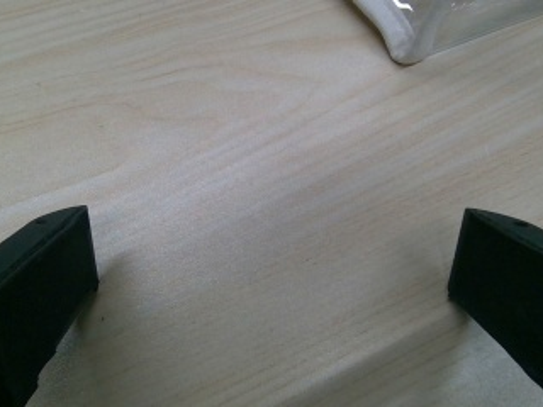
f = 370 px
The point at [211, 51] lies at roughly 135 millimeters from the camera.
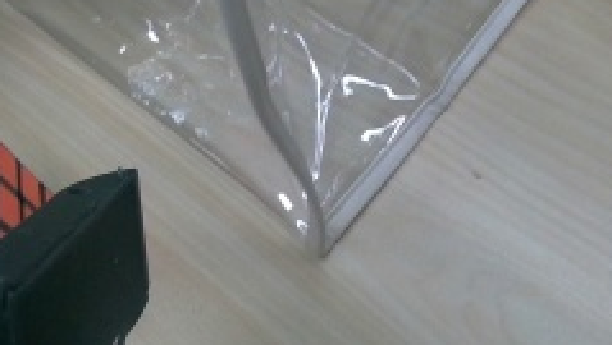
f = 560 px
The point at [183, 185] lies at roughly 253 millimeters from the camera.
